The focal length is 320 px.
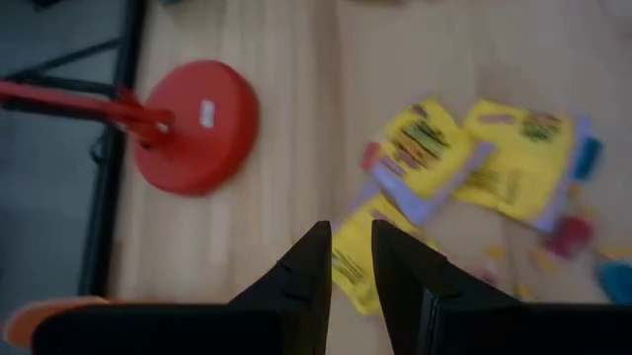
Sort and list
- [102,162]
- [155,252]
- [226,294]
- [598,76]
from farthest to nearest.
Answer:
1. [102,162]
2. [155,252]
3. [226,294]
4. [598,76]

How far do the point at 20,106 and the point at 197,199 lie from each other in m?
0.155

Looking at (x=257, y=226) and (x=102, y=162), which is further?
(x=102, y=162)

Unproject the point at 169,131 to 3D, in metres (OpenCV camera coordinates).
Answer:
(-0.145, -0.047, 0.310)

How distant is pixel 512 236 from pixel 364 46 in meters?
0.203

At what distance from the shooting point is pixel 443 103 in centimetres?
25.9

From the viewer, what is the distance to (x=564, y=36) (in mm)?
238

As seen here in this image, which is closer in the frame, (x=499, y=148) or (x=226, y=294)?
(x=499, y=148)

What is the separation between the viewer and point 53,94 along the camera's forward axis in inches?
9.77

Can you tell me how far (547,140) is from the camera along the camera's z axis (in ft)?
0.699

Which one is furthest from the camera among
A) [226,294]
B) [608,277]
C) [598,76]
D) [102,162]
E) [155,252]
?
[102,162]

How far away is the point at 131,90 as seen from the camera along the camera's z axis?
1.328ft

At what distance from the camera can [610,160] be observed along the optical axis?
0.688ft

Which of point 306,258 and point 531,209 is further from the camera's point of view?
point 531,209

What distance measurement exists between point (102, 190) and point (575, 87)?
457mm

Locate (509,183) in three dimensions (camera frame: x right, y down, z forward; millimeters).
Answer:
(131, 2, 219)

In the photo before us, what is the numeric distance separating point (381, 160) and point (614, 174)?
152 mm

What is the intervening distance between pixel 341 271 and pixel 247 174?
13.4cm

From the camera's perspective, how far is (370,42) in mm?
296

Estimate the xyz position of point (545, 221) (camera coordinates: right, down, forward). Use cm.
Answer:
(14.8, 2.7, 20.6)

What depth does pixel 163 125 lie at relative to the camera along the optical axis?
0.277 meters

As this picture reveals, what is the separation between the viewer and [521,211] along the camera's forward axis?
21.3cm

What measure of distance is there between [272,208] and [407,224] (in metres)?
0.122
